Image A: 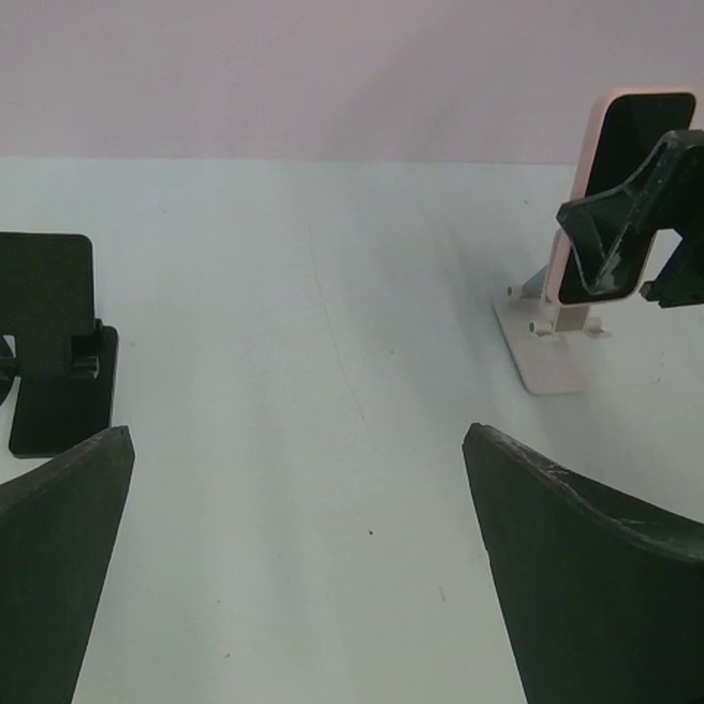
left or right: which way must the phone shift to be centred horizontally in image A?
Left.
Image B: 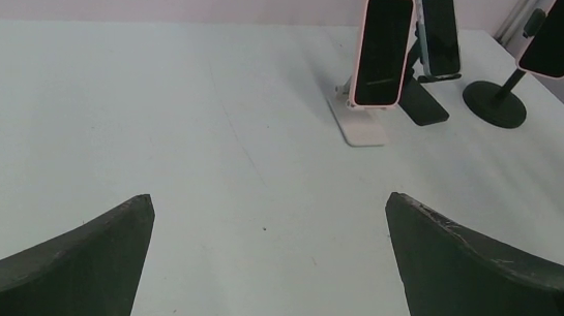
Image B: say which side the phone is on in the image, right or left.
Right.
